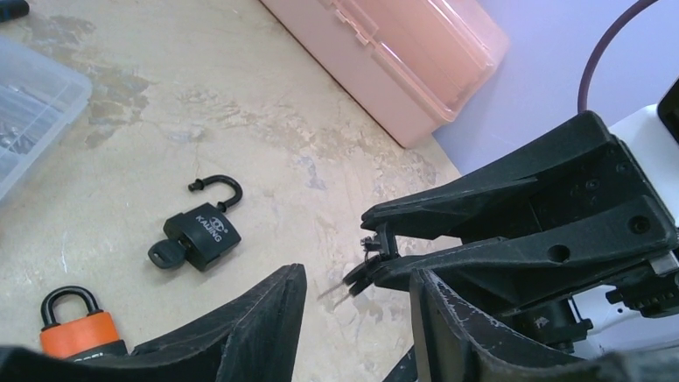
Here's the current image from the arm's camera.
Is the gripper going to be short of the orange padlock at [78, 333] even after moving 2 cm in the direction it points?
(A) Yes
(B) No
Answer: A
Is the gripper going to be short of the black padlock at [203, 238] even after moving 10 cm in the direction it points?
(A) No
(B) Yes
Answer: B
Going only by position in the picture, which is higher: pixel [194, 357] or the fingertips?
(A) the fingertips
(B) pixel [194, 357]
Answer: A
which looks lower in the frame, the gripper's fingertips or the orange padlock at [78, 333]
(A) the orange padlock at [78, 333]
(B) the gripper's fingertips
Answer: A
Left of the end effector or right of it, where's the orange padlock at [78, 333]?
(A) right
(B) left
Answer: B
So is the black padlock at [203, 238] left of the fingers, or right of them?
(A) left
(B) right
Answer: A
